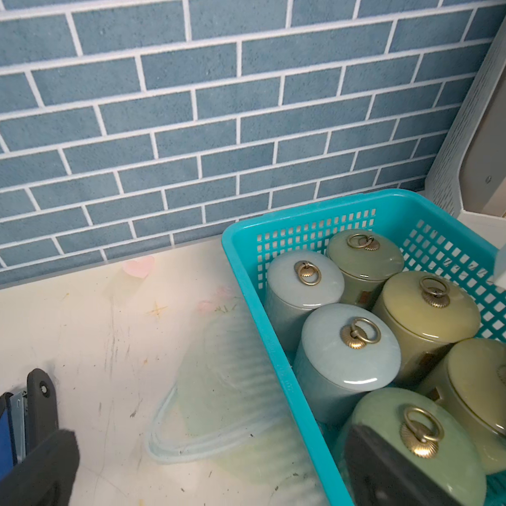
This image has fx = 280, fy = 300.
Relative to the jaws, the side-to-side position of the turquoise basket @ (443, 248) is 26cm to the right.
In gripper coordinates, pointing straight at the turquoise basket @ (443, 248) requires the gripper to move down.
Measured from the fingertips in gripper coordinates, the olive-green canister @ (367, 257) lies 17cm to the right, 4cm down and 22cm forward.
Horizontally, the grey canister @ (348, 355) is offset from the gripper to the right.
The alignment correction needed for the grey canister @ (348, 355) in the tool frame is 11cm to the right and 7cm down.
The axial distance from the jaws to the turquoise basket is 23cm.
